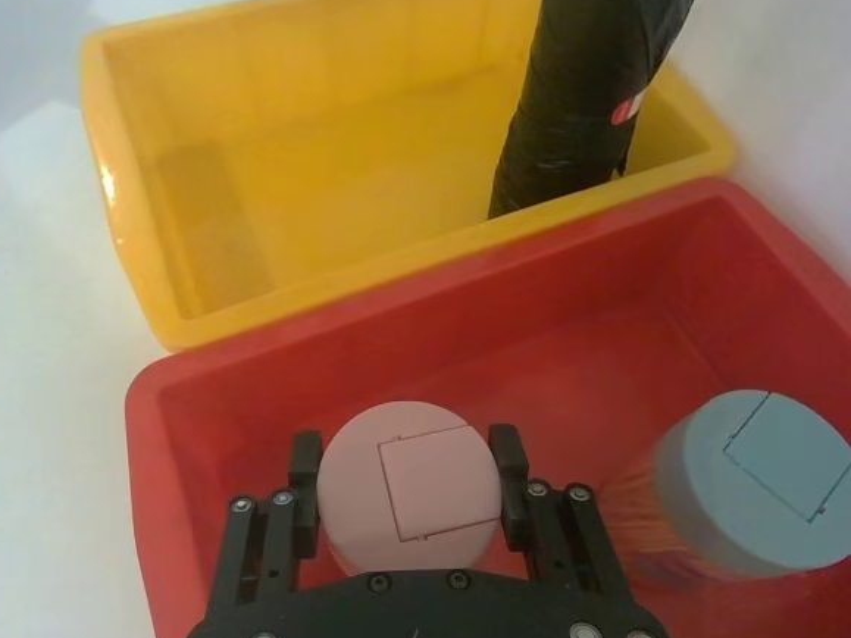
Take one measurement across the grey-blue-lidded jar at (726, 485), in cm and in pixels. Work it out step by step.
Actual span ≈ 4.9 cm
Endpoints: (717, 398), (736, 577)
Apparent span = √((736 − 717)² + (577 − 398)²) = 180 px
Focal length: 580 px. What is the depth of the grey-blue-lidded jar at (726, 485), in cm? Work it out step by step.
Distance from the camera = focal length × actual span ÷ apparent span = 580 × 4.9 ÷ 180 = 15.8 cm
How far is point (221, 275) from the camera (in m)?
0.28
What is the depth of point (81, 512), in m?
0.23
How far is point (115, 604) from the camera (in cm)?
21.4
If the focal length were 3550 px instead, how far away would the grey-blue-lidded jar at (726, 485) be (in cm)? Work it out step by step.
Distance from the camera = focal length × actual span ÷ apparent span = 3550 × 4.9 ÷ 180 = 96.6 cm
